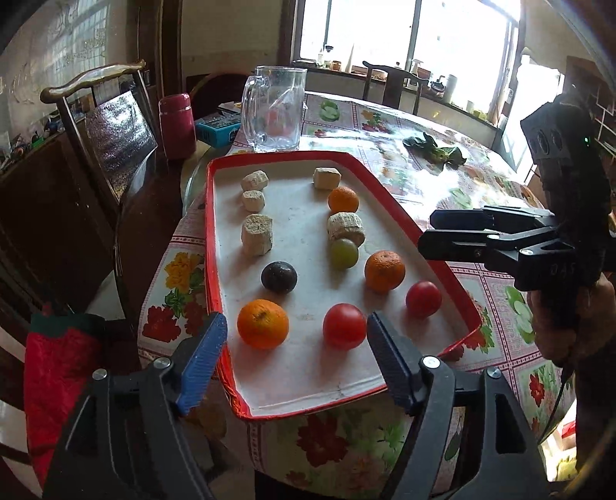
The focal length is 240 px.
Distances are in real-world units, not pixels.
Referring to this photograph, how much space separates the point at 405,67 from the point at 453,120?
550 millimetres

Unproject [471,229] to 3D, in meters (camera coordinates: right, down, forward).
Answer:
(0.155, -0.020, 0.166)

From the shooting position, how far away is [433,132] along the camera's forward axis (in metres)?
0.524

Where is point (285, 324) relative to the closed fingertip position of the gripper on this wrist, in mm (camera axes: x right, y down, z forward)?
(-6, 13, 23)

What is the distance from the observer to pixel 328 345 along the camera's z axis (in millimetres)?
165

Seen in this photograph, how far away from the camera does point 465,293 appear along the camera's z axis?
0.170 m

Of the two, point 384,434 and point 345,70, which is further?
point 345,70

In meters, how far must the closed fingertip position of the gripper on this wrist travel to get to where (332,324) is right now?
0.034

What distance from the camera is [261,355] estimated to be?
0.155 meters

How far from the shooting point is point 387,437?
4.62 inches

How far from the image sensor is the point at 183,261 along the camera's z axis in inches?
8.20

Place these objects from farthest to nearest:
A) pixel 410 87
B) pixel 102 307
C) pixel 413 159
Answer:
pixel 410 87 > pixel 102 307 > pixel 413 159

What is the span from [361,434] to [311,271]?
0.469 ft

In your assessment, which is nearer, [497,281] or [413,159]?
[497,281]

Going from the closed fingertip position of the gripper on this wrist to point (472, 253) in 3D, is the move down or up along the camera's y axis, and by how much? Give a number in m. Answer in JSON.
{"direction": "up", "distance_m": 0.034}

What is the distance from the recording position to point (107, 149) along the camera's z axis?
16.74 inches

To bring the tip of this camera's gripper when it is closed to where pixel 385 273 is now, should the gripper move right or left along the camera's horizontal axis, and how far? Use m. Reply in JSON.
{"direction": "right", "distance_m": 0.073}

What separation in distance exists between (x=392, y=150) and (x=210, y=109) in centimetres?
165.5

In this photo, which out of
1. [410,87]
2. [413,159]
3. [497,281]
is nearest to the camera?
[497,281]

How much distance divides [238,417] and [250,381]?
0.136 ft

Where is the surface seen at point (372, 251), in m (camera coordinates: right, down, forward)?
(0.079, -0.001, 0.236)

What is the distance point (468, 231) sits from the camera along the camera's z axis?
106mm

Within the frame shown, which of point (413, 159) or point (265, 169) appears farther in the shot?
point (413, 159)

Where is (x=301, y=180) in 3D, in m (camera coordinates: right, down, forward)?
(0.008, -0.097, 0.312)

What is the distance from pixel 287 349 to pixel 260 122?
0.320 meters

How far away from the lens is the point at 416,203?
0.313 meters

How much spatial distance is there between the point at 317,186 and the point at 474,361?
0.269 m
